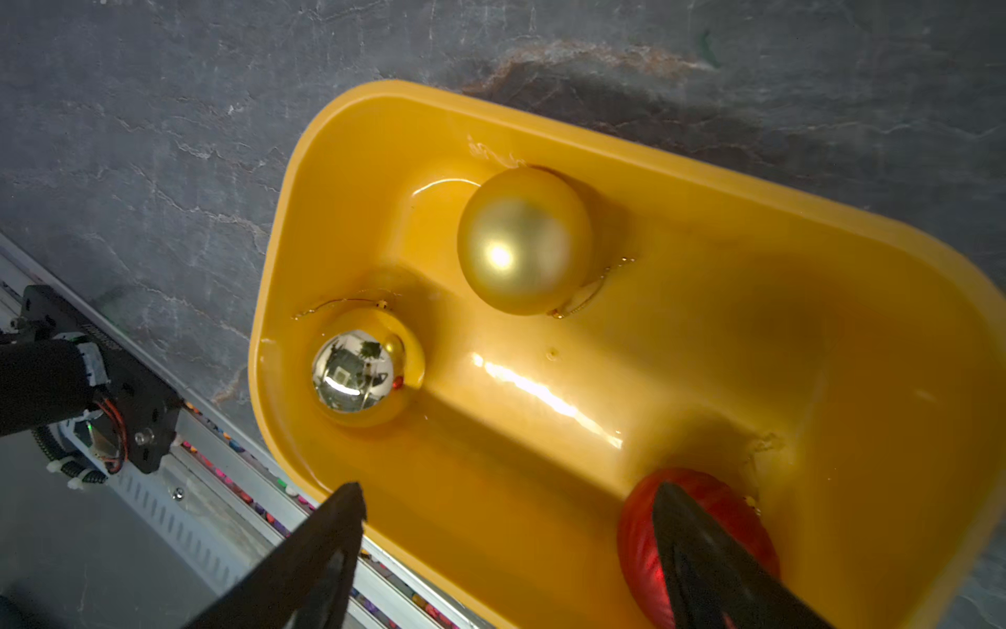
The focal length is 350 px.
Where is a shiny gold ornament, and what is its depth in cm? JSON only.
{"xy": [359, 370], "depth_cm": 17.0}
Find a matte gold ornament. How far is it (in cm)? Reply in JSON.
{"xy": [525, 240], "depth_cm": 13.6}
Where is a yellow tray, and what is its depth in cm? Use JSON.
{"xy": [708, 354], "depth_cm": 16.2}
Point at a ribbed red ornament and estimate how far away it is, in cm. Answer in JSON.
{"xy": [640, 536], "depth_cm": 14.1}
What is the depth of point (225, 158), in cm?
24.7
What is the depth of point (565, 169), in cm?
13.6
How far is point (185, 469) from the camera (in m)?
0.286
